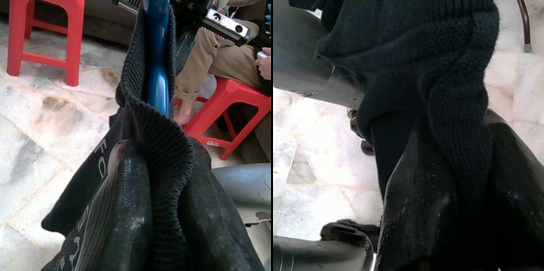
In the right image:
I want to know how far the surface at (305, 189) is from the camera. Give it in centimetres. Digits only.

84.0

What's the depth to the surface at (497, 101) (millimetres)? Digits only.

844

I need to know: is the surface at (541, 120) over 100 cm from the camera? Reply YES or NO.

NO

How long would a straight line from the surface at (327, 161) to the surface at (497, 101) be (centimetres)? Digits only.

59.3

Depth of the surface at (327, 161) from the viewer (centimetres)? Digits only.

85.7

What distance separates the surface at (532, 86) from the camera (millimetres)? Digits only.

840

